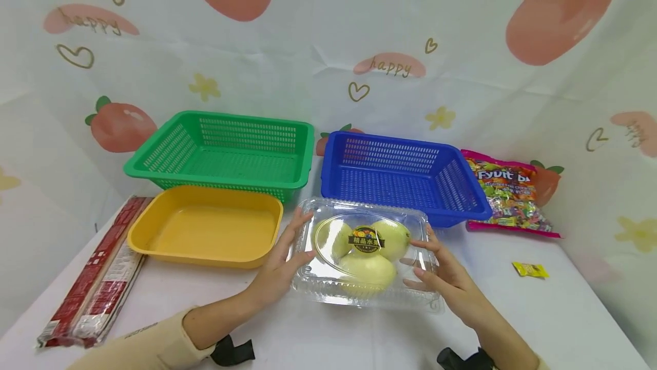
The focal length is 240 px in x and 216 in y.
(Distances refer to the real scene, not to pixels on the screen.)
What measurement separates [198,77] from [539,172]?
919 mm

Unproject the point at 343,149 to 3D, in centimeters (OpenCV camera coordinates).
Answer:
(3.2, -10.8, 65.1)

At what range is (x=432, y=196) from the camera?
630 millimetres

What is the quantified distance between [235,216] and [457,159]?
21.66 inches

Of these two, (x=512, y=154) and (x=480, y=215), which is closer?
(x=480, y=215)

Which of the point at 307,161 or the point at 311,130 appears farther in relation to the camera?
the point at 311,130

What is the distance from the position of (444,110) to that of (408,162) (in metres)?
0.171

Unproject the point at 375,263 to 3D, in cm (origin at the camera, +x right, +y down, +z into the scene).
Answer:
(6.3, 12.8, 35.0)

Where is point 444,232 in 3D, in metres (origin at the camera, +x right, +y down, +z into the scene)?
(0.263, 0.124, 0.559)

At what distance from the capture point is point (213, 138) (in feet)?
2.162

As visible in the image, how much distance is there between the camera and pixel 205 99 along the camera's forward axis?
60.9 centimetres

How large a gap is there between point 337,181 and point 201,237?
1.107 ft

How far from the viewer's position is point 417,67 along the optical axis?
20.58 inches

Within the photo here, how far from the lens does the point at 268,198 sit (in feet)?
1.815

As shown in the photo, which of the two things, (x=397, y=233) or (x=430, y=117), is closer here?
(x=397, y=233)

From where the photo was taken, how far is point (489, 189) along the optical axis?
23.27 inches

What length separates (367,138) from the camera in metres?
0.626

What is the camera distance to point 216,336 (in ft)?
0.955

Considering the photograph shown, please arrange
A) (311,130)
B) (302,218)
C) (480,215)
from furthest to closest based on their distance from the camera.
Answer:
(311,130) > (480,215) > (302,218)

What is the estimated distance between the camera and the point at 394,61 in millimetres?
514

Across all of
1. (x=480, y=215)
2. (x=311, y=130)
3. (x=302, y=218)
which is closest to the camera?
(x=302, y=218)

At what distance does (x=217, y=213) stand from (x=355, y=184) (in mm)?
340

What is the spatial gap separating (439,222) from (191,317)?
48.9cm
